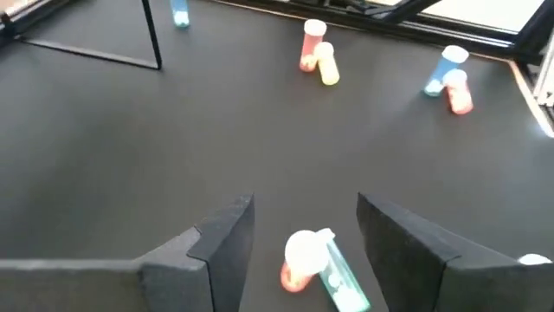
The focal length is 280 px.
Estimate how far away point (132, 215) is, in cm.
24.0
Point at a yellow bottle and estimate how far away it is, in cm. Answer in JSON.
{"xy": [324, 51], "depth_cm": 37.5}
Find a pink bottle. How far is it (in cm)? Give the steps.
Location: (314, 26)
Opposite edges: (310, 71), (316, 19)
Apparent span = √((316 − 310)² + (71 − 19)²) = 52 px
Actual span ≈ 6.5 cm
Depth = focal length × actual span ÷ apparent span = 280 × 6.5 ÷ 52 = 35.0 cm
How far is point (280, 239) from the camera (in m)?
0.240
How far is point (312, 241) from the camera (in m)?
0.179
